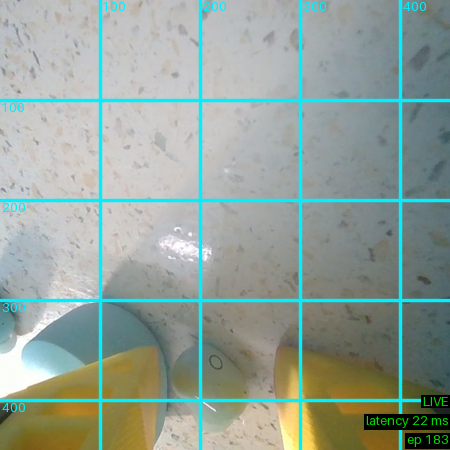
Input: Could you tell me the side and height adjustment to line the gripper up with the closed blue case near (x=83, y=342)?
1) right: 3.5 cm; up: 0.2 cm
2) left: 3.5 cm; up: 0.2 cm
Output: 2
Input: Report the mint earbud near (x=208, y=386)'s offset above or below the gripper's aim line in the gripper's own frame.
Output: Down: 0.6 cm
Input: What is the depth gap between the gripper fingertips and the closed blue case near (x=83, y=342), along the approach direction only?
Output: 0.5 cm
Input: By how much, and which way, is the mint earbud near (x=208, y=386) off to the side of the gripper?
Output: Left: 0.2 cm
